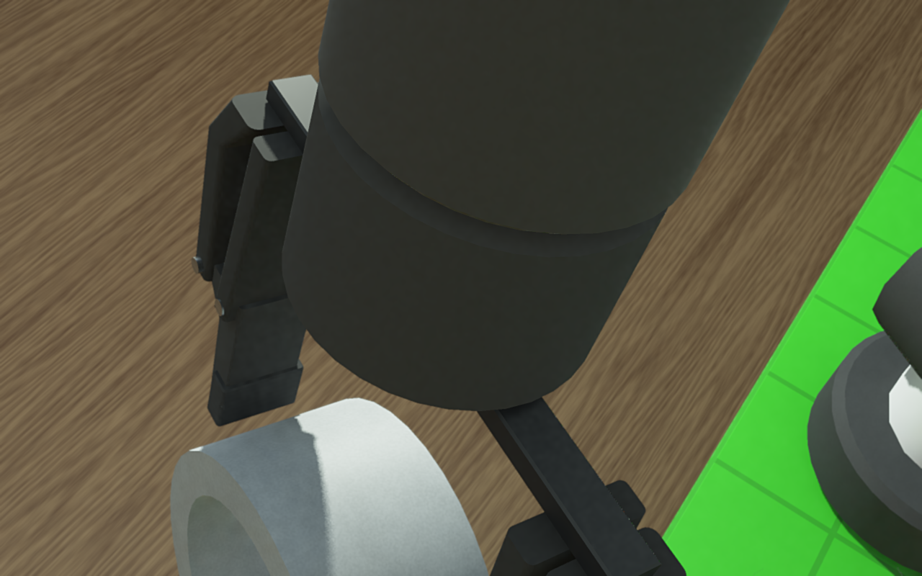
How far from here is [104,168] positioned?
1.475m

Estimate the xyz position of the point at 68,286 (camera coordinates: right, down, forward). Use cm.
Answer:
(-47.0, -0.1, 135.7)

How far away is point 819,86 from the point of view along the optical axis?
178.1cm

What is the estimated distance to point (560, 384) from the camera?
0.207 meters

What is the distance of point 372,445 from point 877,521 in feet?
0.841

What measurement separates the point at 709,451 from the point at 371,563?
3.703 feet

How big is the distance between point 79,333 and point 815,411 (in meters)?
1.020

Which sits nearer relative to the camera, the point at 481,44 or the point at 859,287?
the point at 481,44

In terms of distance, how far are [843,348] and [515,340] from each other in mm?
387

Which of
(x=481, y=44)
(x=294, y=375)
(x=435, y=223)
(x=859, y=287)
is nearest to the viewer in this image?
(x=481, y=44)

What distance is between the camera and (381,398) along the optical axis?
132.5cm

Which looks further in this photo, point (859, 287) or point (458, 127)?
point (859, 287)

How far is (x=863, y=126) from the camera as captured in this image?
68.43 inches

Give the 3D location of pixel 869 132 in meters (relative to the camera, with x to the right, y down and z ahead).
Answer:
(0.623, -0.237, 1.731)

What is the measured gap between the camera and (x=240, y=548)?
338 mm

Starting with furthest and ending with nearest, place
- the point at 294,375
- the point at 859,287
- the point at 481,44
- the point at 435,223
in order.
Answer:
the point at 859,287 → the point at 294,375 → the point at 435,223 → the point at 481,44

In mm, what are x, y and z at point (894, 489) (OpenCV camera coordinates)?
(171, 80, 448)

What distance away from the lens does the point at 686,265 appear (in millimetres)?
1517

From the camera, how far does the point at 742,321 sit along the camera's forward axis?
4.830 ft

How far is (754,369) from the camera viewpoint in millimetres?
1429

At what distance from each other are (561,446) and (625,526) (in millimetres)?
18

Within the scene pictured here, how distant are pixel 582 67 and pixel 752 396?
1.282ft
